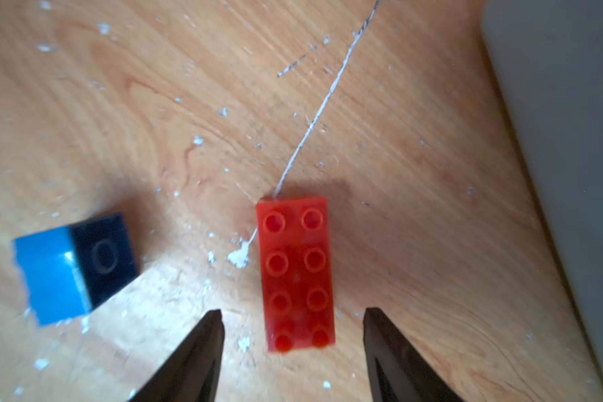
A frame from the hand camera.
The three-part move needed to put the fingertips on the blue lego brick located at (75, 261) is 82 mm left, 27 mm up and 3 mm forward.
